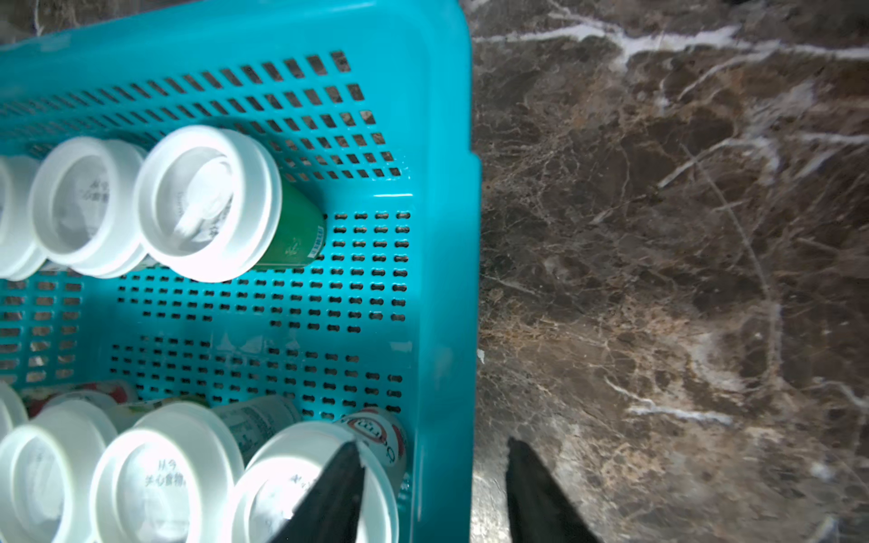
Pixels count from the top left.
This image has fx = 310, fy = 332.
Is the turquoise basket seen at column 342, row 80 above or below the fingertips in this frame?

In the frame, the turquoise basket seen at column 342, row 80 is above the fingertips.

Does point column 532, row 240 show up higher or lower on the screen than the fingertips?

In the shot, point column 532, row 240 appears higher than the fingertips.

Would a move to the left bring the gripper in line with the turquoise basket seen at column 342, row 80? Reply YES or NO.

YES

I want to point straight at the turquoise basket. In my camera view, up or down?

Shift up.

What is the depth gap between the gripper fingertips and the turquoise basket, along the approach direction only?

That'd be 3.5 inches.

